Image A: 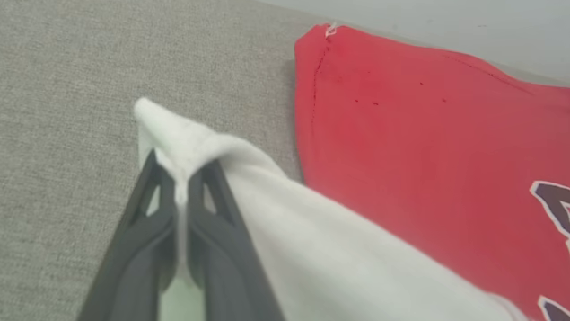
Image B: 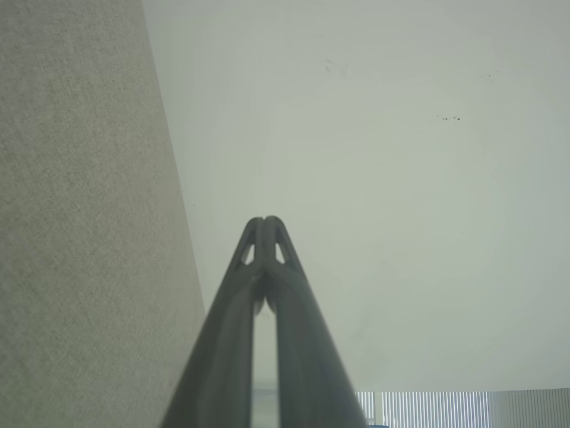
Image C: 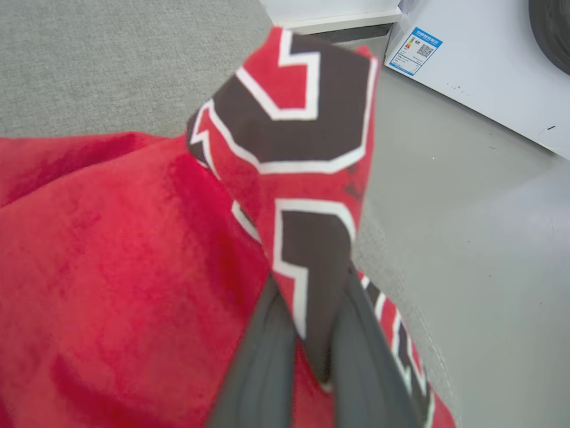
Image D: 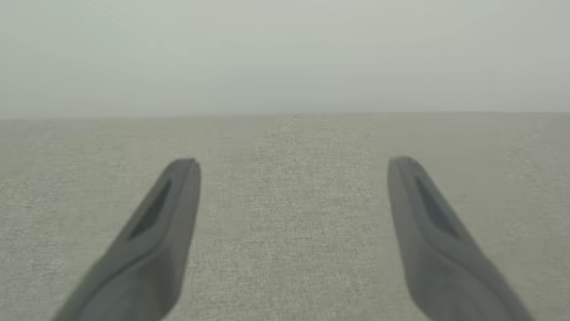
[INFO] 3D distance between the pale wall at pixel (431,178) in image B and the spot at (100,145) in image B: 568 mm
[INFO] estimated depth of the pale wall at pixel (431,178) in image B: 585 mm
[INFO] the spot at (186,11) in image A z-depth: 318 mm
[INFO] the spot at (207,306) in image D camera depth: 251 mm
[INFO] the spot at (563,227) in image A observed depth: 260 mm
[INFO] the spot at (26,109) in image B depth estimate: 152 mm
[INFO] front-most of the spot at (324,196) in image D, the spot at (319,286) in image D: The spot at (319,286) in image D
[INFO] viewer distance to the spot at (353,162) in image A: 237 mm
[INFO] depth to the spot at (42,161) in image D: 371 mm
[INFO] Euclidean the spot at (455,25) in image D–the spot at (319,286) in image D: 456 mm
